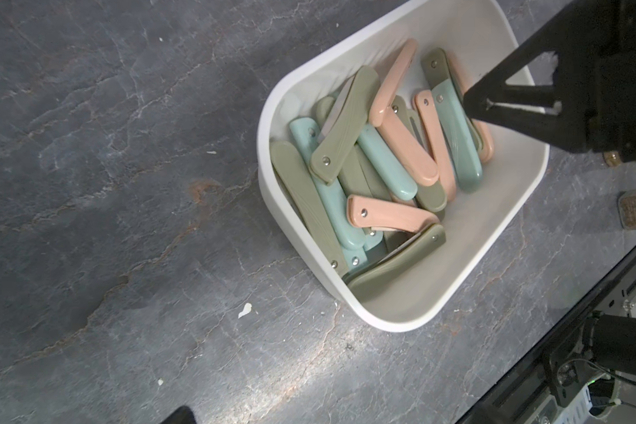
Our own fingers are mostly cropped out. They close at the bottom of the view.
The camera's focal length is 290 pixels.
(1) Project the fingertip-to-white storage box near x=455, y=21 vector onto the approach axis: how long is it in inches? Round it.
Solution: 10
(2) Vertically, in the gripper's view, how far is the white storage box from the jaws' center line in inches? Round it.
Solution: 6 up
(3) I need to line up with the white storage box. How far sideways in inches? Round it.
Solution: 4 right
